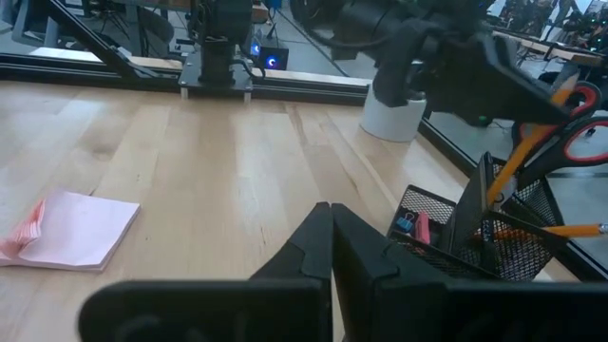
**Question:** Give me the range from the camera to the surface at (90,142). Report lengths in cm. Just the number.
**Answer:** 37.3

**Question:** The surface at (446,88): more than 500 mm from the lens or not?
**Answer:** no

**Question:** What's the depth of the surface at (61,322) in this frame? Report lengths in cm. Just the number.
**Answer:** 20.1

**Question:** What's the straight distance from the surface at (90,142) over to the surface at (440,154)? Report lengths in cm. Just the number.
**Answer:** 50.0

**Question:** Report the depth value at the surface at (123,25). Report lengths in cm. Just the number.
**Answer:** 161.4

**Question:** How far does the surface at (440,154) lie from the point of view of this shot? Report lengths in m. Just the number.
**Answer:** 0.502

